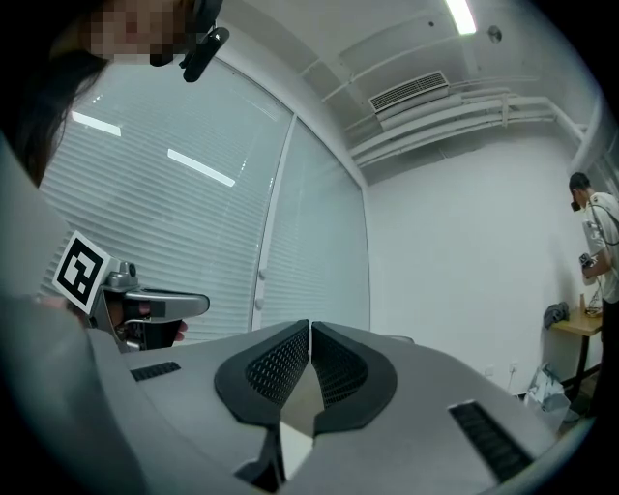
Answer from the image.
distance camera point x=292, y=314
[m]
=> 0.612 m.
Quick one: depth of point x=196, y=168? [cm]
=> 40.1 cm.
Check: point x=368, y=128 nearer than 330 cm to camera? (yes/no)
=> Yes.
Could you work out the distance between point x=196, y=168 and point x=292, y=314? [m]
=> 0.692 m.
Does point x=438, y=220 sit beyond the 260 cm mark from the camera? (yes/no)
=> No.
